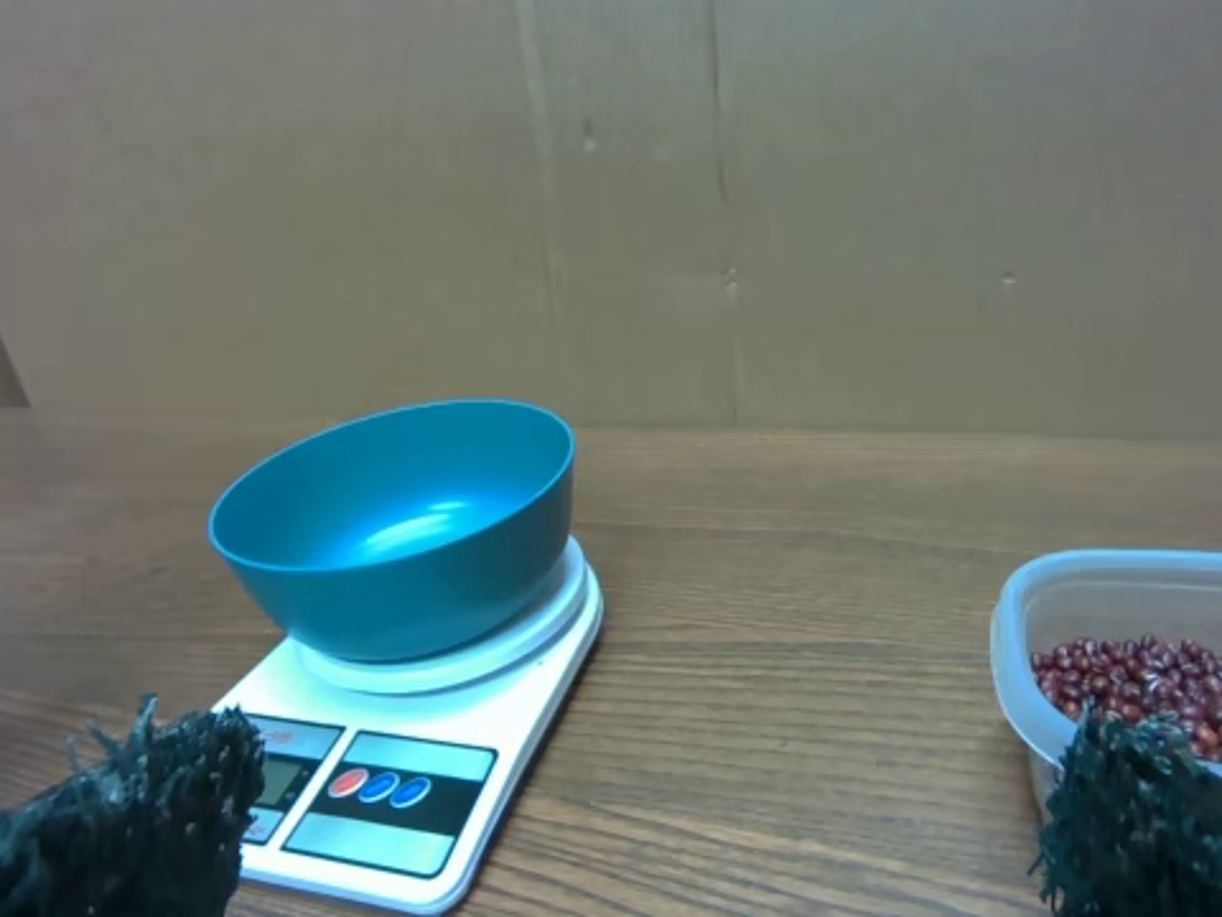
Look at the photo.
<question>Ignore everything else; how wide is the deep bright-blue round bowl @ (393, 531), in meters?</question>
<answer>About 0.138 meters.</answer>
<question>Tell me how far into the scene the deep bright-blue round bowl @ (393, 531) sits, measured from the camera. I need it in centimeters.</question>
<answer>About 45.5 centimeters.</answer>
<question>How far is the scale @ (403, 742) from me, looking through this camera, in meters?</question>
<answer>About 0.340 meters.</answer>
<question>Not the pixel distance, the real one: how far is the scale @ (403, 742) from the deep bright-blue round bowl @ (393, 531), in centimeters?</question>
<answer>About 14.5 centimeters.</answer>
